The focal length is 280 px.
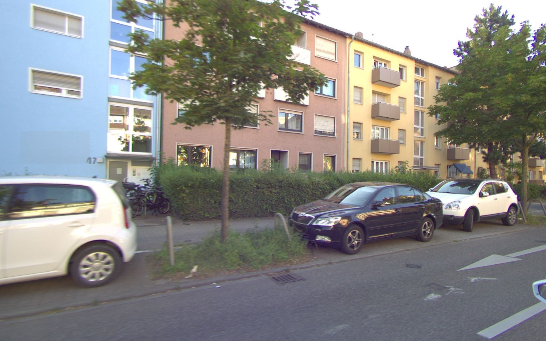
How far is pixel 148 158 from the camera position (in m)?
15.1

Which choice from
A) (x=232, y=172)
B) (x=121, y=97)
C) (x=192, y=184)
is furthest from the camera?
(x=121, y=97)

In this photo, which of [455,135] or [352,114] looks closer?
[455,135]

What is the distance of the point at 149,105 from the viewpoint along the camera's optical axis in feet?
49.5

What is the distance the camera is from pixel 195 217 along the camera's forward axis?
8.93m

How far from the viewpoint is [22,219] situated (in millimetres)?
3462

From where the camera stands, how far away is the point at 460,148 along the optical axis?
28.1 meters

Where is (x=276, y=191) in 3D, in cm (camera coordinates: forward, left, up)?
(1022, -6, -67)

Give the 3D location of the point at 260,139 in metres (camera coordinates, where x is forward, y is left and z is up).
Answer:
(18.15, 0.97, 2.03)

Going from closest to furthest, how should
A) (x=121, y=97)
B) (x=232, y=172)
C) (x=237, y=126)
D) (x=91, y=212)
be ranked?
1. (x=91, y=212)
2. (x=237, y=126)
3. (x=232, y=172)
4. (x=121, y=97)

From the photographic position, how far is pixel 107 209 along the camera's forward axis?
3.98 meters

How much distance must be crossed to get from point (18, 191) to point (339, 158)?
65.0 feet

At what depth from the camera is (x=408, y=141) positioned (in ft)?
83.6

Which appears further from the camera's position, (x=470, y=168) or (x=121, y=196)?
(x=470, y=168)

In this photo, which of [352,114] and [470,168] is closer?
[352,114]

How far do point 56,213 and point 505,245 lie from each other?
29.5 feet

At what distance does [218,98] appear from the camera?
5354 mm

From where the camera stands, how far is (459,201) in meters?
8.59

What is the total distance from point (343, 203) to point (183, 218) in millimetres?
5238

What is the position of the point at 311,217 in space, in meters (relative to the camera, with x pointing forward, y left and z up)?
(5.87, -0.76, -0.90)

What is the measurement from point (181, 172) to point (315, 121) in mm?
13658

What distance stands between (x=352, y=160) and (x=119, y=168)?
16.3 metres

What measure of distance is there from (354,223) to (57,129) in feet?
45.3
